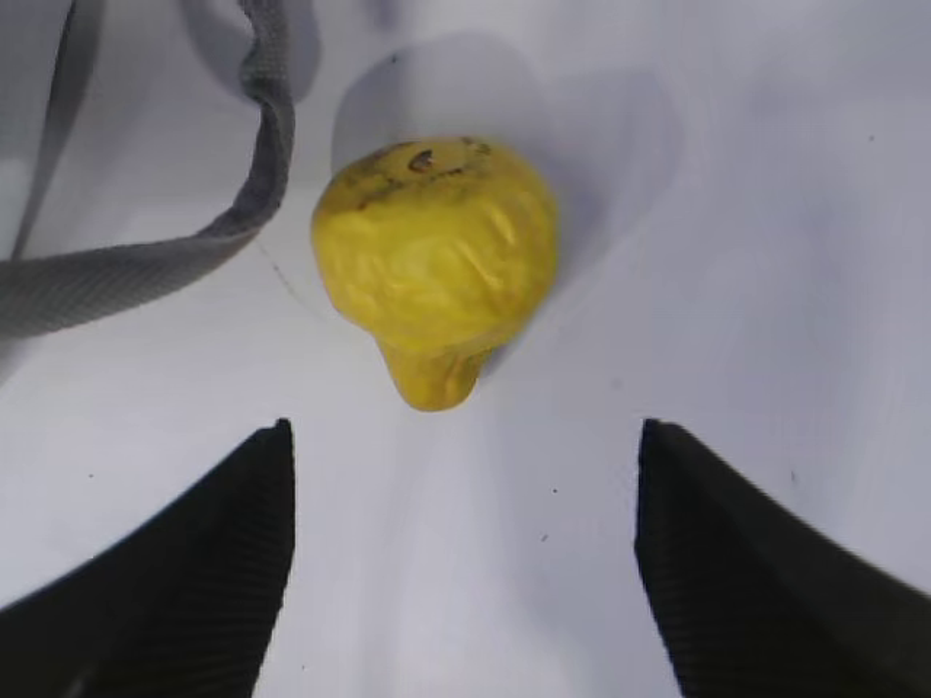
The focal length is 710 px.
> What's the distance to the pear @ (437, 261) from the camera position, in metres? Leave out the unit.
0.188
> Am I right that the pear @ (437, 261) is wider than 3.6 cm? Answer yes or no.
Yes.
